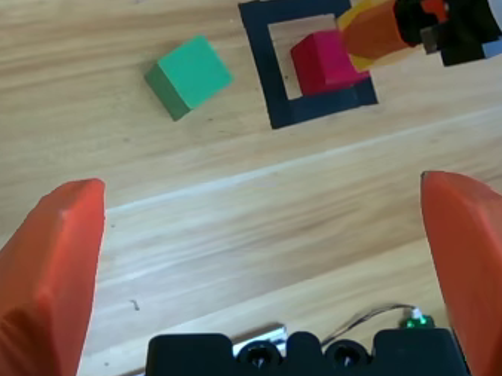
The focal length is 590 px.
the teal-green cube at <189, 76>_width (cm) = 5.3
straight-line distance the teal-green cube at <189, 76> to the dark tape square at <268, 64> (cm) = 9.0
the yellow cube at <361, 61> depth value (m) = 0.397
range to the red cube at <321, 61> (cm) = 43.2
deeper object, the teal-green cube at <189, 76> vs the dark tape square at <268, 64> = dark tape square
